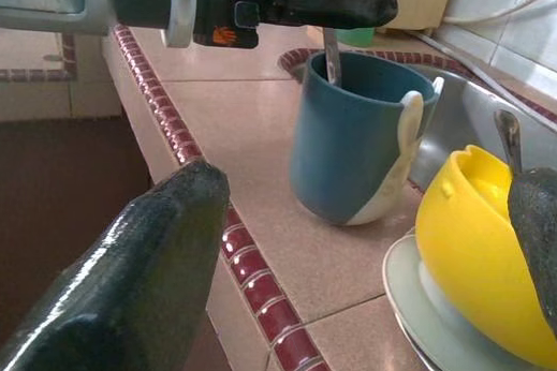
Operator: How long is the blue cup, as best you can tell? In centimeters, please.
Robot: 11.6 centimetres
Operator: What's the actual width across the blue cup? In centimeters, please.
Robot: 7.5 centimetres
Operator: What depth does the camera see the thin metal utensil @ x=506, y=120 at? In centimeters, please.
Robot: 28.6 centimetres
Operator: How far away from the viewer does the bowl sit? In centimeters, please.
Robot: 16.6 centimetres
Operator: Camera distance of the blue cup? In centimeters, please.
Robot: 23.9 centimetres
